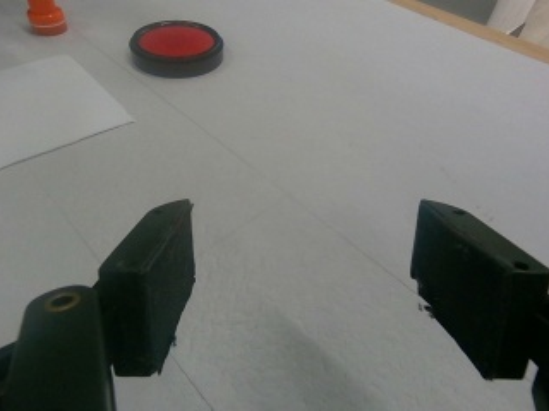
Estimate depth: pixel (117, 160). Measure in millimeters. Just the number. 203
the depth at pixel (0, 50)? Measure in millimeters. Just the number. 271
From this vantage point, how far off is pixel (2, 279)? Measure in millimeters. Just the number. 150
